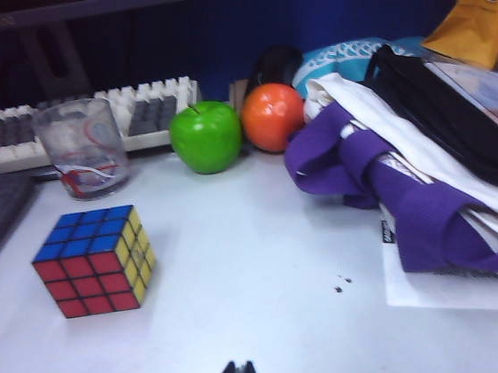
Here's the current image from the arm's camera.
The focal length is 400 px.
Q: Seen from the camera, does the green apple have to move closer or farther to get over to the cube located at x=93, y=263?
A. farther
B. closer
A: B
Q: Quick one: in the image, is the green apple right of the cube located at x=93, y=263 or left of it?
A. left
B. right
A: B
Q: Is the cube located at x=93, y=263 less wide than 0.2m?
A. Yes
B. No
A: A
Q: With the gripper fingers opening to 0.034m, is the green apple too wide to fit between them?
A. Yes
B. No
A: A
